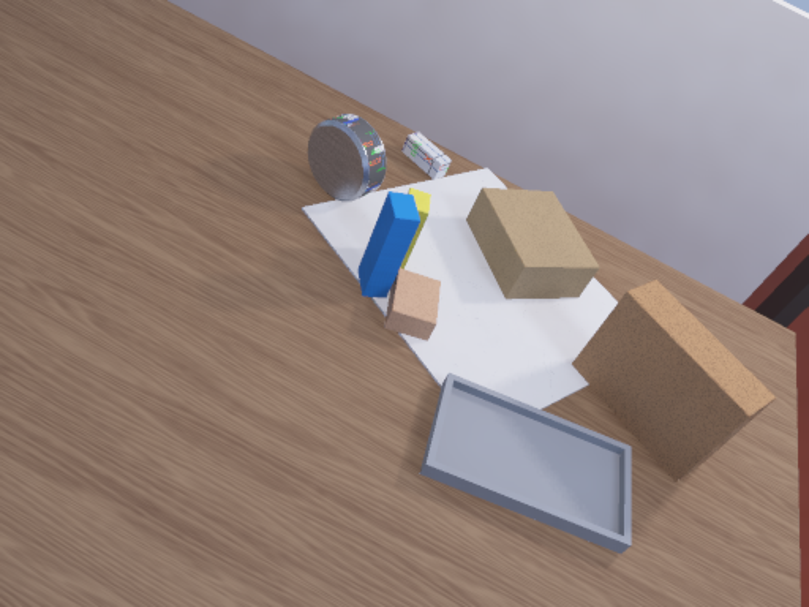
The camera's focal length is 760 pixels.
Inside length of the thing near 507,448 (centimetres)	16.4
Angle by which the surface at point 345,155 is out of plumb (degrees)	0
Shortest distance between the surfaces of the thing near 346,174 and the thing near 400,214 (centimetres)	7.7
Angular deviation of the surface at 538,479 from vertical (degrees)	90
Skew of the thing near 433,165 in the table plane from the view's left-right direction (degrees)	45
